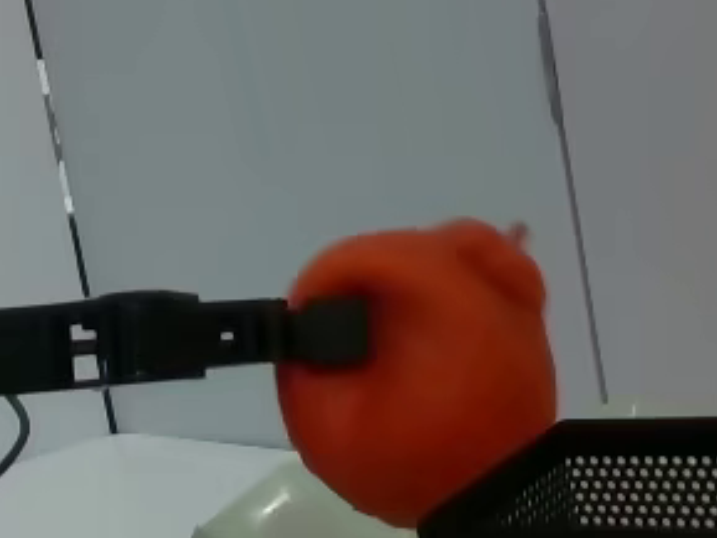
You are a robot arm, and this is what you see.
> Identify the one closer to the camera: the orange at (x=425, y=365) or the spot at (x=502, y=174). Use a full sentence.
Measured from the camera, the closer of the orange at (x=425, y=365) and the spot at (x=502, y=174) is the orange at (x=425, y=365).
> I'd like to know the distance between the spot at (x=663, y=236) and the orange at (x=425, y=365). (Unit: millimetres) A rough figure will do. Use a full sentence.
distance from the spot at (x=663, y=236) to the orange at (x=425, y=365) is roughly 265 millimeters
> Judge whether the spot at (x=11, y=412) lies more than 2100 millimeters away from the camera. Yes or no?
No.
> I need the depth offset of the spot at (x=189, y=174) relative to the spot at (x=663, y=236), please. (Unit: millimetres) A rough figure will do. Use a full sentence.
The range offset of the spot at (x=189, y=174) beyond the spot at (x=663, y=236) is 221 millimeters.
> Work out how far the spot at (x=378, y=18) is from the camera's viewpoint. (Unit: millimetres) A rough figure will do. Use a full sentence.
The depth of the spot at (x=378, y=18) is 727 millimeters.
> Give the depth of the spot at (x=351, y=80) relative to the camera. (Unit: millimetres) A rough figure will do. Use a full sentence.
The spot at (x=351, y=80) sits 750 millimeters from the camera.
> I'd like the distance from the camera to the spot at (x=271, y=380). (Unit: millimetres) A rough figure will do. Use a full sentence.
The depth of the spot at (x=271, y=380) is 850 millimeters.
